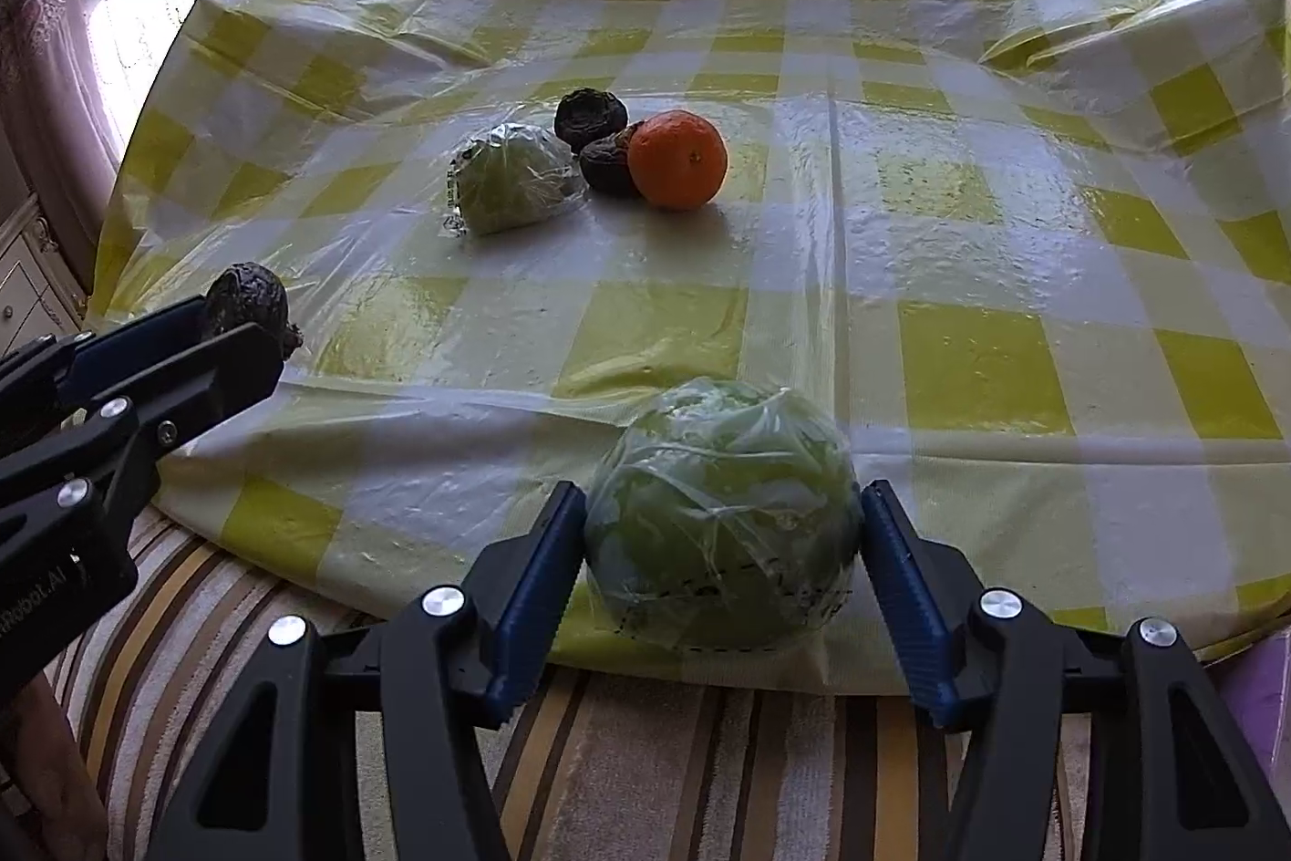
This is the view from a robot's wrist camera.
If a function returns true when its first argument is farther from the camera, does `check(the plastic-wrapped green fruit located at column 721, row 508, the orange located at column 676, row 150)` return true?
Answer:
no
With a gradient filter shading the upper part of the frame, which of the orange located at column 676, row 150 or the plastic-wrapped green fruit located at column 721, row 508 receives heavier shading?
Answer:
the orange
